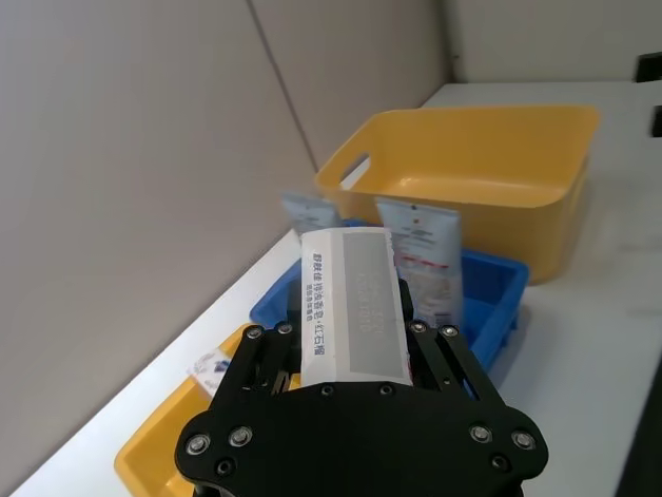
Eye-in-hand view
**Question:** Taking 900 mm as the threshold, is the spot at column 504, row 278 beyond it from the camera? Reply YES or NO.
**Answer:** NO

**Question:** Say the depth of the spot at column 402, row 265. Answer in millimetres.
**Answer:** 363 mm

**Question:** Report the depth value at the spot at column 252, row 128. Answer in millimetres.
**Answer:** 558 mm

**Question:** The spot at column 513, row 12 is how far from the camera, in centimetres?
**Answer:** 69.7 cm

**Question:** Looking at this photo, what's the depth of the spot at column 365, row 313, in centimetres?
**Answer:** 14.4 cm

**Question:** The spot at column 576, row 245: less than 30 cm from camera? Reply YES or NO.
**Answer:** NO

